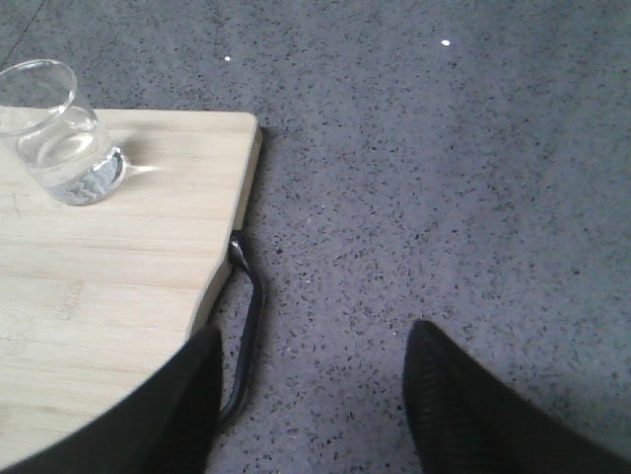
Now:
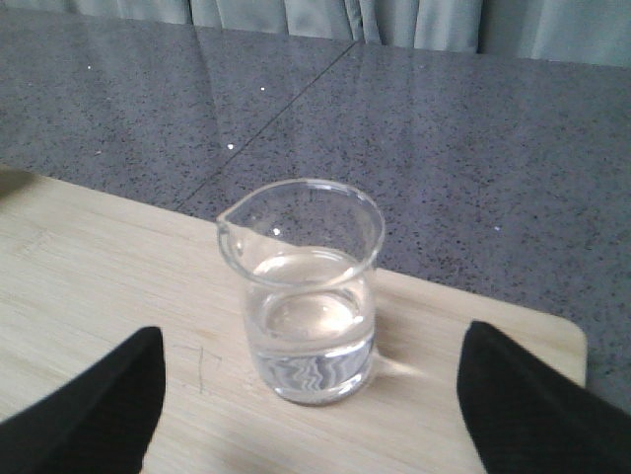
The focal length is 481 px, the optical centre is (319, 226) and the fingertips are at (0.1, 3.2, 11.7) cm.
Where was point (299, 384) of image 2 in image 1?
[77, 193]
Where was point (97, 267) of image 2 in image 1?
out of view
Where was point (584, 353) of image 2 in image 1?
[253, 130]
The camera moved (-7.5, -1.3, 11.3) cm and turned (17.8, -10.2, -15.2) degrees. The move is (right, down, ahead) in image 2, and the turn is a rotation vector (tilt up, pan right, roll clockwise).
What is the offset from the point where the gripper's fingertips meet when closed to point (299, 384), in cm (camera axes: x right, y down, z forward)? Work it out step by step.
In image 1: (77, 193)
Lens distortion: small
With the camera's turn undone = (77, 193) rotated by (-17.8, 10.2, 15.2) degrees = (171, 292)
Shift in x = 171 − 299 = -128 px
Pixels from centre = 171 − 319 = -148 px
Depth = (focal length × move right − pixels from centre × move ahead) ÷ shift = (481 × (-7.5) − (-148) × 11.3) ÷ (-128) = (-3607.5 − (-1672.4)) ÷ (-128) = -1935.1 ÷ (-128) = 15.1 cm
Right of the camera = (x − centre x) × depth ÷ focal length = (299 − 319) × 15.1 ÷ 481 = -0.6 cm
Down from the camera = (y − centre y) × depth ÷ focal length = (384 − 226) × 15.1 ÷ 481 = 5.0 cm
Offset = (right, down, depth) − fingertips = (-0.6, 5.0, 15.1) − (0.1, 3.2, 11.7) = (-0.7, 1.8, 3.4) cm
Between the fingers? no
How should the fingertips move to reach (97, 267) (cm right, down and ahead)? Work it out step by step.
In image 1: out of view, so can't triangulate
Depth ≈ 21.7 cm
Right of the camera = (x − centre x) × depth ÷ focal length = (97 − 319) × 21.7 ÷ 481 = -10.0 cm
Down from the camera = (y − centre y) × depth ÷ focal length = (267 − 226) × 21.7 ÷ 481 = 1.8 cm
Offset = (right, down, depth) − fingertips = (-10.0, 1.8, 21.7) − (0.1, 3.2, 11.7) = (-10.1, -1.4, 10.0) cm
Between the fingers? no
